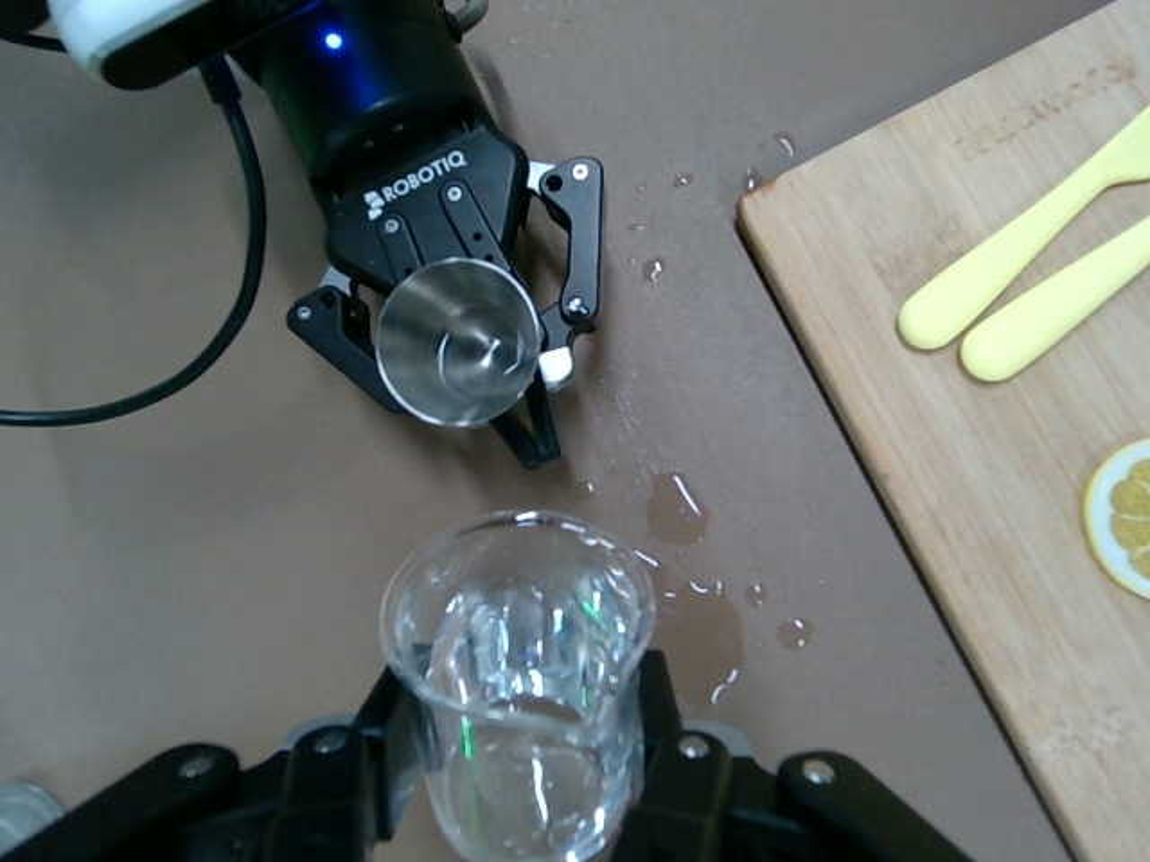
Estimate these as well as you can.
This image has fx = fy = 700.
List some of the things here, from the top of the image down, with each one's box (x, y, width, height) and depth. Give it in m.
1. wooden cutting board: [739, 0, 411, 862], 0.256 m
2. yellow-green utensil: [897, 110, 253, 240], 0.258 m
3. yellow-green utensil: [960, 217, 190, 166], 0.252 m

